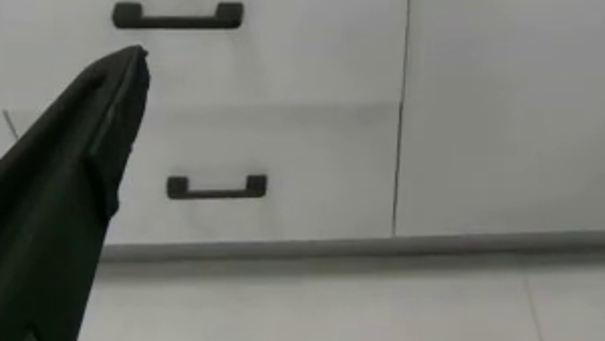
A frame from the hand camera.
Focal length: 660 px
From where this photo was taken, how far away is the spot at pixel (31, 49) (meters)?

The depth is 0.56 m.

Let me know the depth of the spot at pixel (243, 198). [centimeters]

It's about 69 cm away.

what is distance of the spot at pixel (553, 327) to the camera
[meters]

About 0.77 m.

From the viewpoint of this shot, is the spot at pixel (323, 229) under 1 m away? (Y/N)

Y.

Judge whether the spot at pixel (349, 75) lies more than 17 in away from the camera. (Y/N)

Y.

